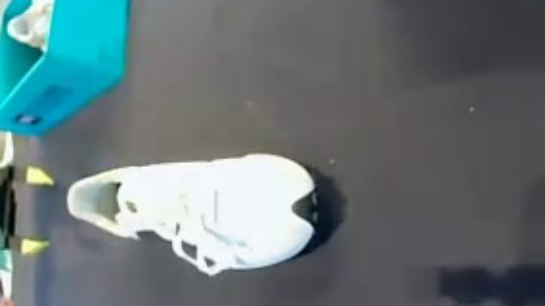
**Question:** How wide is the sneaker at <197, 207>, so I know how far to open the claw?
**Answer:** roughly 10.1 cm

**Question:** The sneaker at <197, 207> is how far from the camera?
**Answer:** The sneaker at <197, 207> sits about 35.4 cm away.

